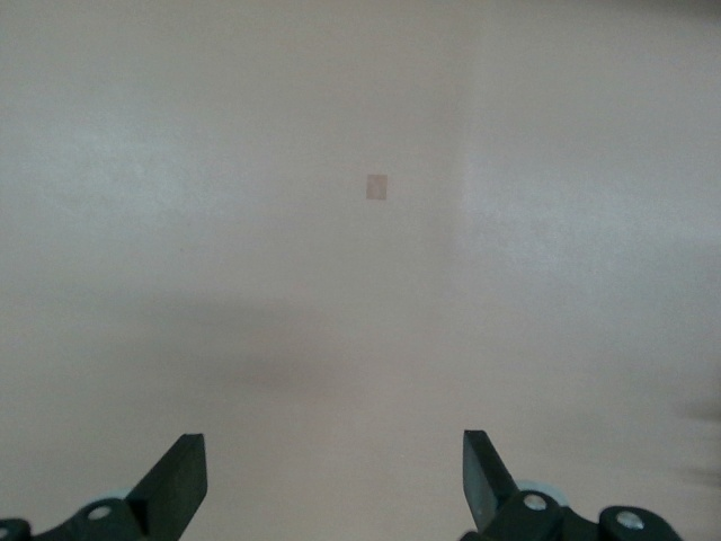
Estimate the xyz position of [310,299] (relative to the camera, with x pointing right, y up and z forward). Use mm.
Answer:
(-65, -29, 530)

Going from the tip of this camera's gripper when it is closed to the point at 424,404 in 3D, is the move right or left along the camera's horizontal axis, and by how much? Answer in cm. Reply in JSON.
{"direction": "right", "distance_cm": 8.3}

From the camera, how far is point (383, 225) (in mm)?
522

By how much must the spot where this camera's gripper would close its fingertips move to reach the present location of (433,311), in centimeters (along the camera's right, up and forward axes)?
(9.3, 1.9, 35.6)

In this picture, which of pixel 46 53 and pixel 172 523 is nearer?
pixel 172 523

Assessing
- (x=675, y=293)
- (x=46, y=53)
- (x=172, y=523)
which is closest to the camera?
(x=172, y=523)

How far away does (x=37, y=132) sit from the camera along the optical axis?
547 mm

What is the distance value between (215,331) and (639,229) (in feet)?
1.701

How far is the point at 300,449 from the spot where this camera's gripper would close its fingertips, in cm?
40.7

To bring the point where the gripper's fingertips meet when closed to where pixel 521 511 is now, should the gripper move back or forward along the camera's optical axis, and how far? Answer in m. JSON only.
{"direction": "back", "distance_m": 0.064}

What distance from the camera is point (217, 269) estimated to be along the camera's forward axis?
1.761ft

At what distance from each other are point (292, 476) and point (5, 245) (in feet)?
1.539

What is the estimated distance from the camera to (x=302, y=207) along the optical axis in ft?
1.731

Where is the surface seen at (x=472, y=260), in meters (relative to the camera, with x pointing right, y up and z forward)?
(0.128, 0.017, 0.516)

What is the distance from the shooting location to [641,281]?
503 millimetres

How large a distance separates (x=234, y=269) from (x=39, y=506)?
0.402 meters

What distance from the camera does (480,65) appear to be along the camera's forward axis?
508 millimetres

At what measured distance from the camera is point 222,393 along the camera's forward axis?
0.541m

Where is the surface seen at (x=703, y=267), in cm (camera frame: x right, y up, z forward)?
(39.1, 0.9, 49.8)

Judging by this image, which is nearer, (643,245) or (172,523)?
(172,523)

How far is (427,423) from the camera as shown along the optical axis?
52.4 cm

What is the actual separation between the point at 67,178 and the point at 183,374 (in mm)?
288

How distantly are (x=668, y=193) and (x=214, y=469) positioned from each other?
63.7cm

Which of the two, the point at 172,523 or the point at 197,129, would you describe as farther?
the point at 197,129

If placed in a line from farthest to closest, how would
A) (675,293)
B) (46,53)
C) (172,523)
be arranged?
(46,53) > (675,293) > (172,523)

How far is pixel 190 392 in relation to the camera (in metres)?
0.543

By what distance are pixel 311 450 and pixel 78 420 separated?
0.996 feet
